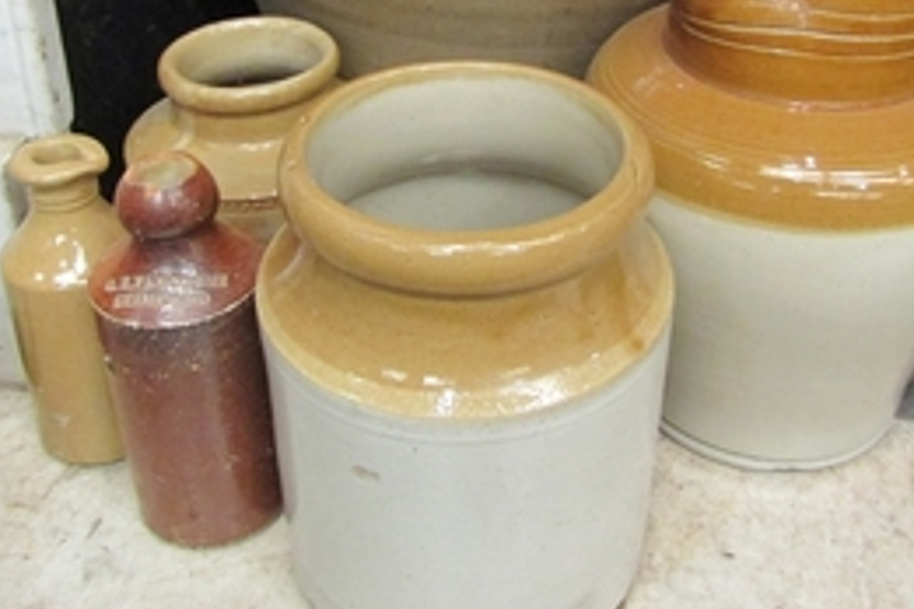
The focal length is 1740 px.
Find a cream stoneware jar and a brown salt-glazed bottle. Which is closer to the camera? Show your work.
Cream stoneware jar: pixel (464, 365), depth ≈ 68.1 cm
Brown salt-glazed bottle: pixel (187, 358), depth ≈ 75.8 cm
Depths: 68.1 < 75.8
Closer to the camera: cream stoneware jar
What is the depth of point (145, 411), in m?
0.78
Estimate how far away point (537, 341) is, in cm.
68.6
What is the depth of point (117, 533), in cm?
82.2
